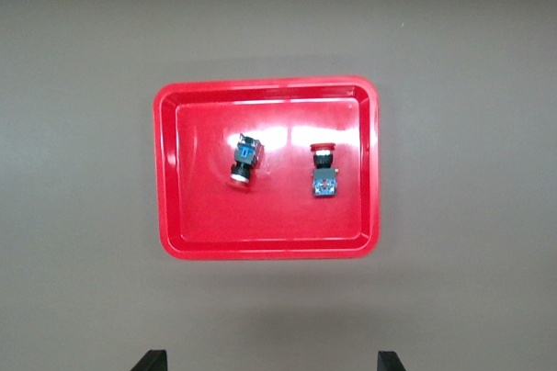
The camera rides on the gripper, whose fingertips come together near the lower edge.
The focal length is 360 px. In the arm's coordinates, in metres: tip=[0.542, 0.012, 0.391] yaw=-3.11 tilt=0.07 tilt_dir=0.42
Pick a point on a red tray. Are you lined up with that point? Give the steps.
Red tray: at (212, 219)
Where the gripper would land: (306, 234)
Gap right in the image ≈ -0.148 m
Gap up in the image ≈ 0.025 m
Image right, in the arm's axes = (cos(yaw), sin(yaw)) = (cos(-3.11), sin(-3.11)) = (-1.000, -0.032)
Image up, in the arm's axes = (-sin(yaw), cos(yaw)) = (0.032, -1.000)
Move = gap right · image right + gap up · image up = -0.148 · (-1.000, -0.032) + 0.025 · (0.032, -1.000) = (0.149, -0.020) m
Goal = tip + move = (0.542, 0.012) + (0.149, -0.020) = (0.691, -0.008) m
Distance to move = √(0.149² + (-0.020)²) = 0.150 m
Lined up (within 0.02 m)? 0.150 ≥ 0.02, so no
